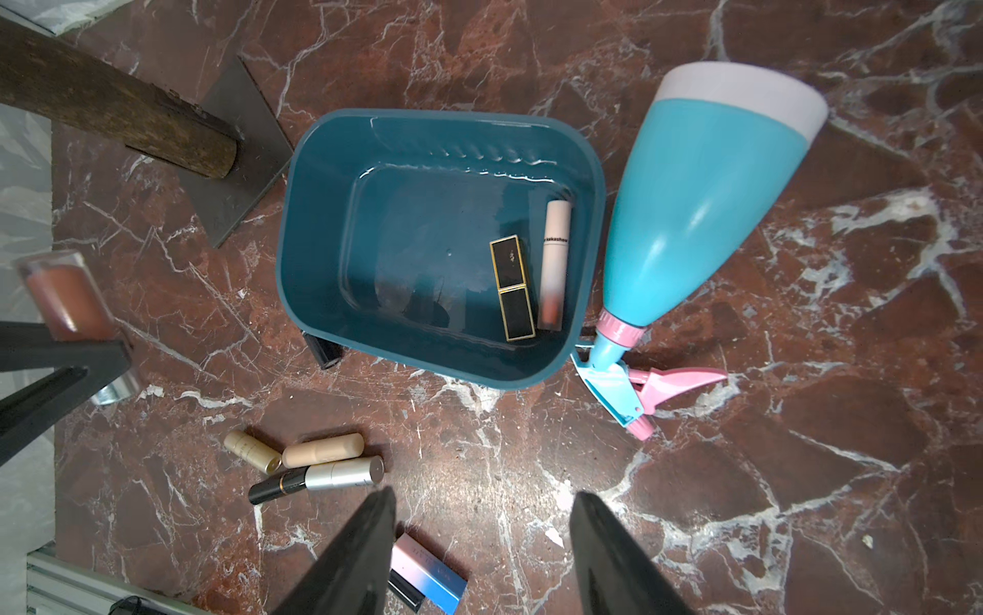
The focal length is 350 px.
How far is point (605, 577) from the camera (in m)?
0.071
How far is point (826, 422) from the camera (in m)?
0.227
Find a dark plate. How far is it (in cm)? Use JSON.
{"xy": [239, 180], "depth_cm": 38.2}
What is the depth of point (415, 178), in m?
0.314
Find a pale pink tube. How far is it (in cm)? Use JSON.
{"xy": [554, 267], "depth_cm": 25.8}
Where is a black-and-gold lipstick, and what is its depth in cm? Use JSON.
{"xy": [513, 288], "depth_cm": 26.5}
